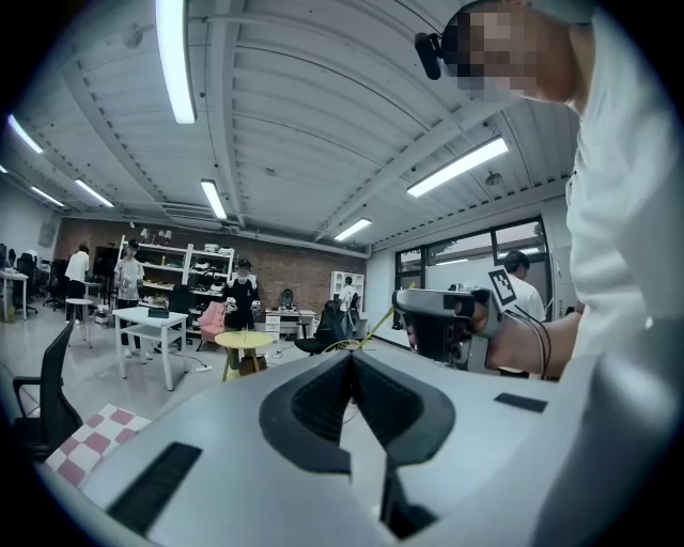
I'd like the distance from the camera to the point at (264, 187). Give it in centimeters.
Close to 244.0 centimeters.
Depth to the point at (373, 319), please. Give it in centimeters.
483.9 centimeters or so.
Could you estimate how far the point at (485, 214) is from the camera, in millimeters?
It's 2252 millimeters away.
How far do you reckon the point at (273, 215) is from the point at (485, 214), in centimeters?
They're about 436.6 centimeters apart.
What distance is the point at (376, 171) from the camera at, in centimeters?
It's roughly 201.4 centimeters from the lens.
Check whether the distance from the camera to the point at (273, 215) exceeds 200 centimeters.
yes
